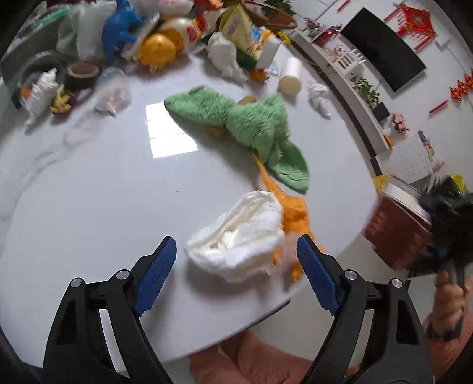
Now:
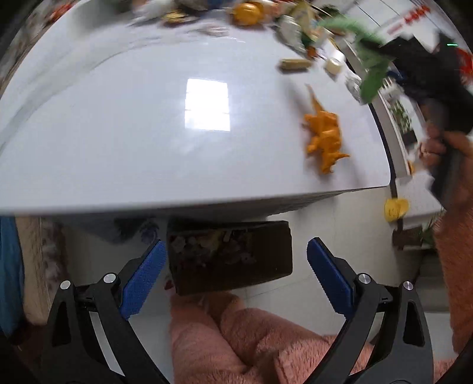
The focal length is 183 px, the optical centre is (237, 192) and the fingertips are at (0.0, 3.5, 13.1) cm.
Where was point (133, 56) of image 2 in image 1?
[29, 197]
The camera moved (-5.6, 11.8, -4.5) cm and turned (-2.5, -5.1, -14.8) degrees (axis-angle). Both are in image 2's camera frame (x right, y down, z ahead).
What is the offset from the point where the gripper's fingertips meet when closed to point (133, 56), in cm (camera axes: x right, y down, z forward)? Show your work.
Match in image 1: (29, 197)
Lens distortion: too large to triangulate
Depth ≈ 14.9 cm
Right of the camera ≈ -12.8 cm
Down from the camera ≈ -16.7 cm
Offset = (right, down, depth) - fingertips = (-12.8, -16.7, 14.9) - (0.0, 3.5, 13.1) = (-12.8, -20.2, 1.8) cm
Between the fingers? no
